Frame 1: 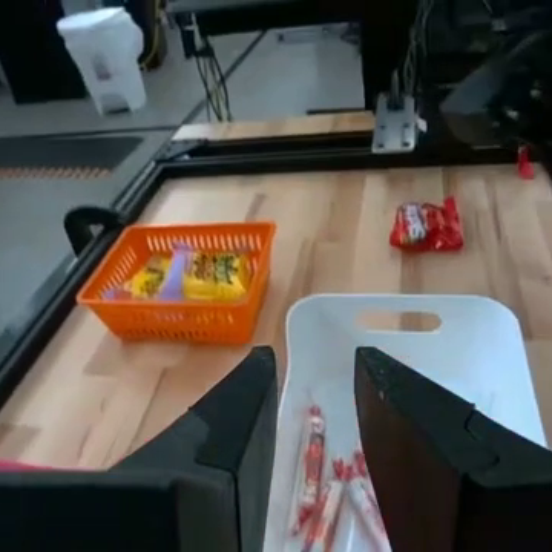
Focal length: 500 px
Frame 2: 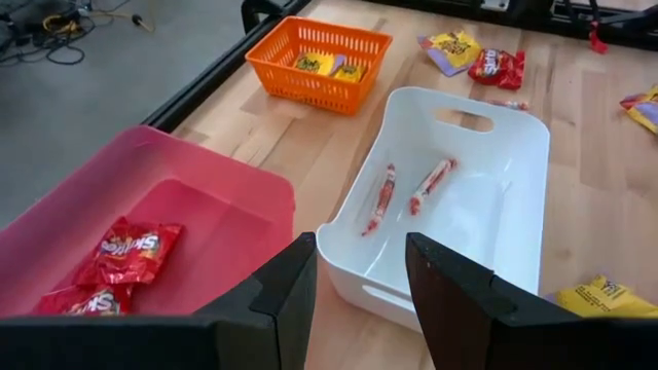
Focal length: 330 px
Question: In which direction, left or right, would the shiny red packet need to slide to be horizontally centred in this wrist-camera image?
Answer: right

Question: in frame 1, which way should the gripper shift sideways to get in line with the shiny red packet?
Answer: right

